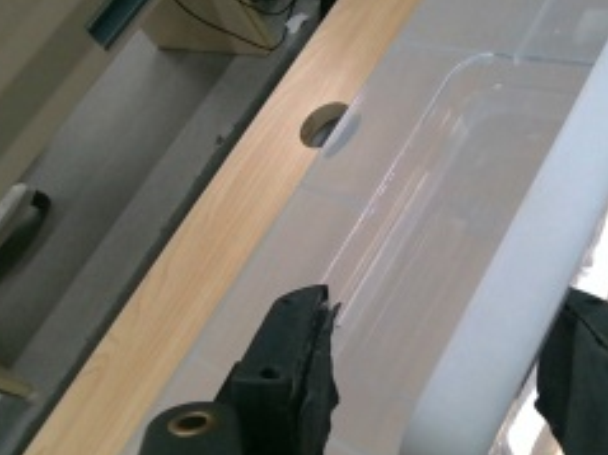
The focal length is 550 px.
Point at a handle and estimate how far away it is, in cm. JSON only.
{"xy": [550, 232], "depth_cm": 8.5}
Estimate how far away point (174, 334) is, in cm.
42.4
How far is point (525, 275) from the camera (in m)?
0.083
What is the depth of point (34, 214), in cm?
172.3
